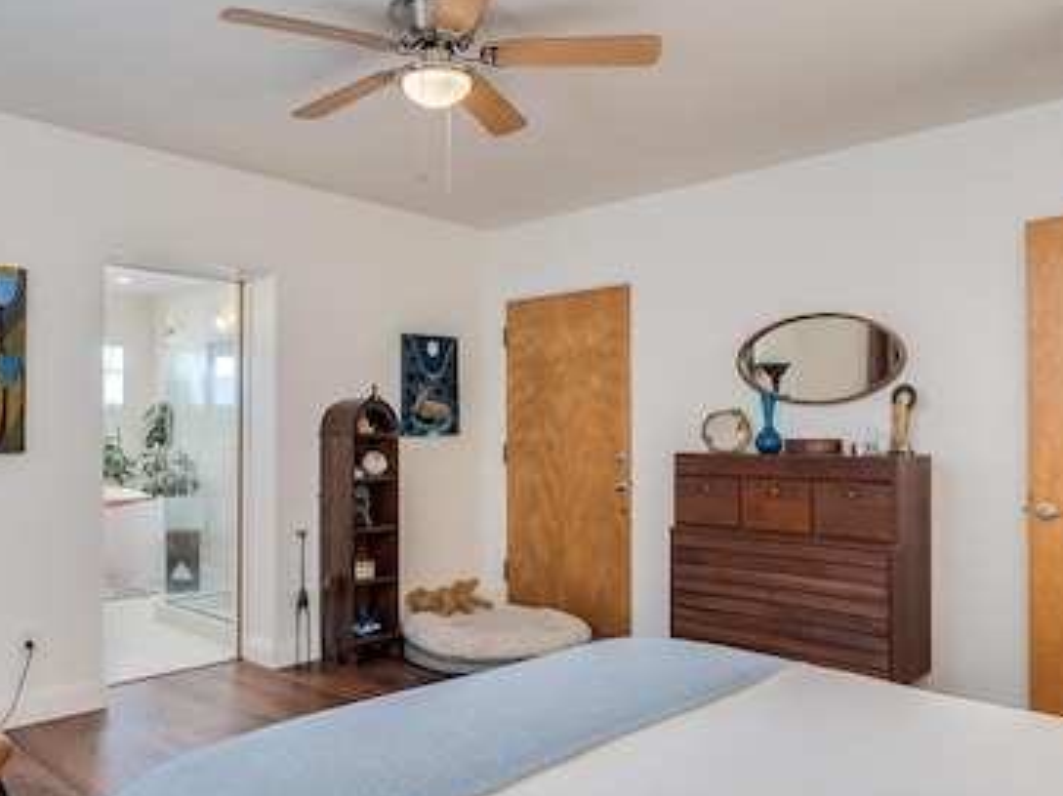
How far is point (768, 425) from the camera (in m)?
3.97
